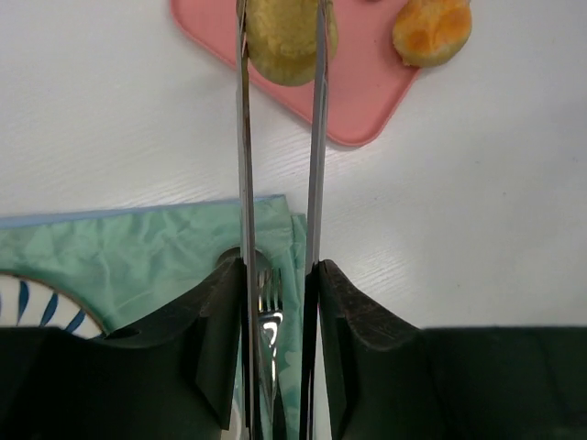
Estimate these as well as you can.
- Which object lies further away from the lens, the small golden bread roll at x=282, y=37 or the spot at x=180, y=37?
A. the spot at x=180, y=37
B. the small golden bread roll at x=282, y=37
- A
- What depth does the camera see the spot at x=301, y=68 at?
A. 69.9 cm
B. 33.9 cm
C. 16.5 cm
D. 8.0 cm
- C
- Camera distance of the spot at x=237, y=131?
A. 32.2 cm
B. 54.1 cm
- A
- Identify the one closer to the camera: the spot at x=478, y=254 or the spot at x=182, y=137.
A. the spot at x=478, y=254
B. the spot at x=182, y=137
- B
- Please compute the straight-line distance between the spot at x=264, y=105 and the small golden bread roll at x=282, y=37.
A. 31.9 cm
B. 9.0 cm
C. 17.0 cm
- C
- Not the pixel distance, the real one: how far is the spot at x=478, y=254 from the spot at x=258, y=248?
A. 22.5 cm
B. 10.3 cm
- A
